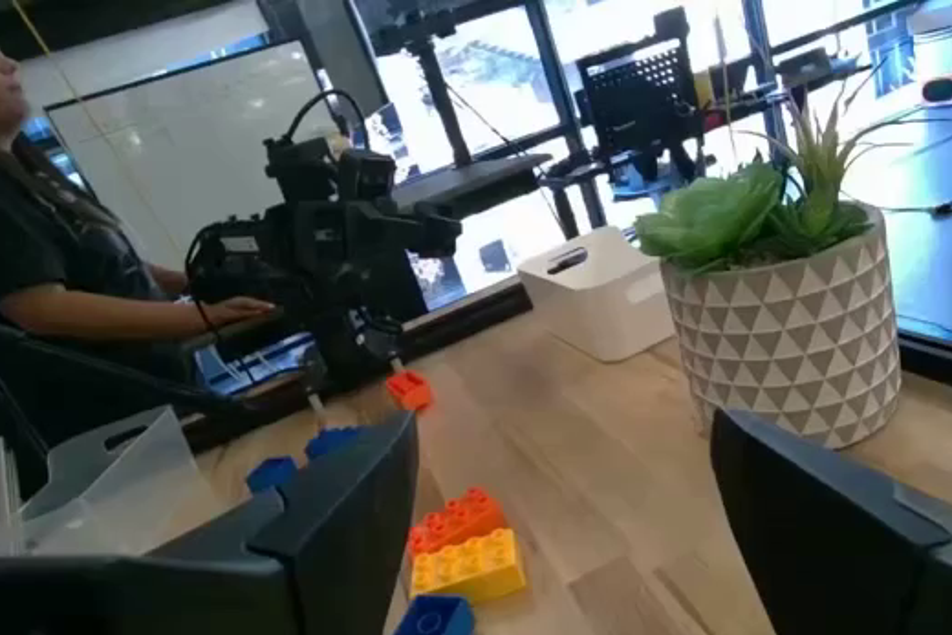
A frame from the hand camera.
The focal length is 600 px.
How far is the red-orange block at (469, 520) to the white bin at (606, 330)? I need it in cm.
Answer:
Estimated: 23.9 centimeters.
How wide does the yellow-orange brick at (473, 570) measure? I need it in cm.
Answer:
Around 3.3 centimeters, I'd say.
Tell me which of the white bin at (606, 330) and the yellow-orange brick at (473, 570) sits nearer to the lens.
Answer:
Closer: the yellow-orange brick
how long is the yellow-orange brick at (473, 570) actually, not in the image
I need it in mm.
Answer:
My estimate is 64 millimeters.
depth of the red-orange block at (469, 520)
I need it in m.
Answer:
Close to 0.382 meters.
